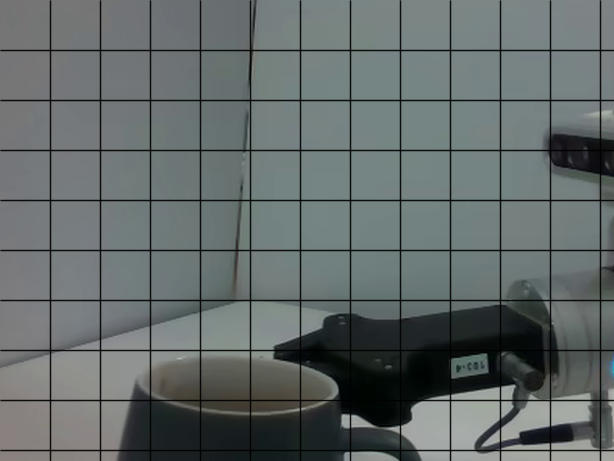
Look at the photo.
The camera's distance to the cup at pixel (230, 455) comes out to 28.9 cm.
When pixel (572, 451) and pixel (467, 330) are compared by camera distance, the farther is pixel (572, 451).
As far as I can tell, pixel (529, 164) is 88.9 cm from the camera.
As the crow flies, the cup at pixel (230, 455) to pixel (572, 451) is 34.5 cm.
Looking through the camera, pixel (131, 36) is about 73.3 cm away.
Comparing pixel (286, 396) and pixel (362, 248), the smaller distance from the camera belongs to pixel (286, 396).
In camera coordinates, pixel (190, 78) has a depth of 82.0 cm.
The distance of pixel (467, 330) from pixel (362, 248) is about 50.7 cm.
